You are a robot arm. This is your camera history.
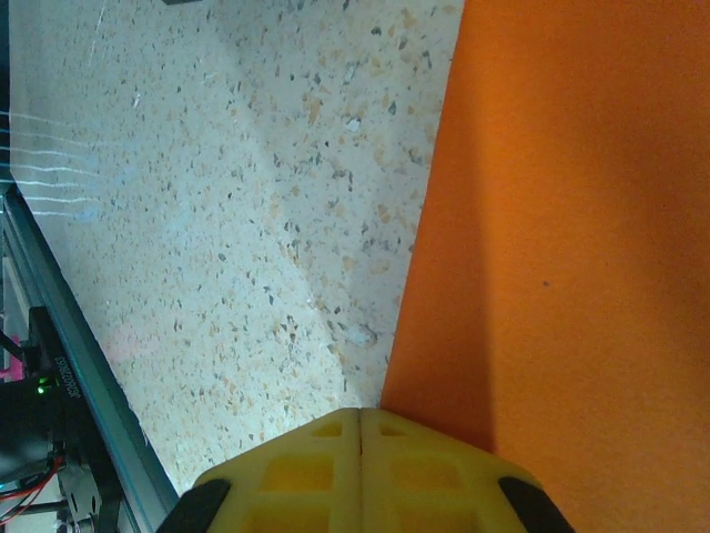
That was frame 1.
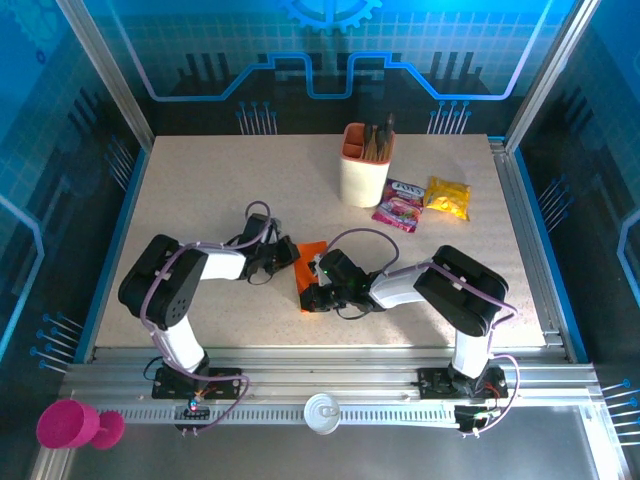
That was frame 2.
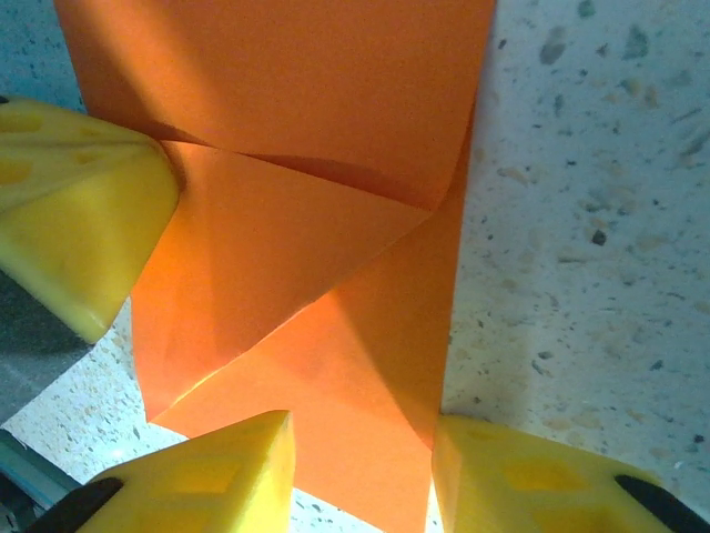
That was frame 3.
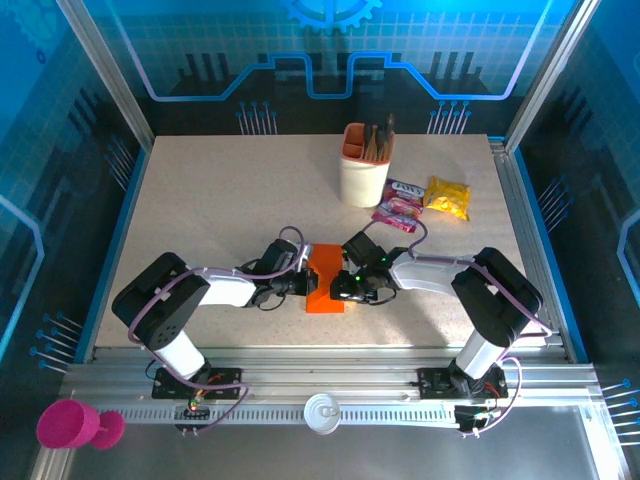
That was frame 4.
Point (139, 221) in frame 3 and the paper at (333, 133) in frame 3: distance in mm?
around 46 millimetres
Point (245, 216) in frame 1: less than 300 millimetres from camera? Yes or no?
yes
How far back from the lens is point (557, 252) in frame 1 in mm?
around 65 millimetres
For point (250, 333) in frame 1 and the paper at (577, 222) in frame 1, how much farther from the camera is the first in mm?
around 68 millimetres
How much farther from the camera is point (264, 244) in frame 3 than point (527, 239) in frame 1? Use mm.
27 millimetres
